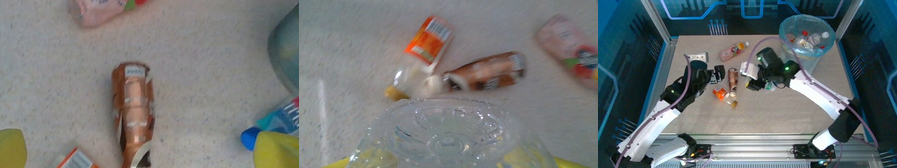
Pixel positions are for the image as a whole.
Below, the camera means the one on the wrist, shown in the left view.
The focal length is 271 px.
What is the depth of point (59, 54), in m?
0.421
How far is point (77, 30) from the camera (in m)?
0.453
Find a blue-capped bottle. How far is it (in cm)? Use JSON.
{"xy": [287, 115], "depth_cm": 39.4}
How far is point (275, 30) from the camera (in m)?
0.530
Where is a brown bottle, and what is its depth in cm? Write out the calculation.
Location: (133, 113)
Opposite edges: (116, 129), (153, 127)
Span in the image = √((153 − 116)² + (129 − 127)²) = 37 px
Real span ≈ 4.7 cm
Depth = focal length × real span / span in the image = 271 × 4.7 / 37 = 34.4 cm
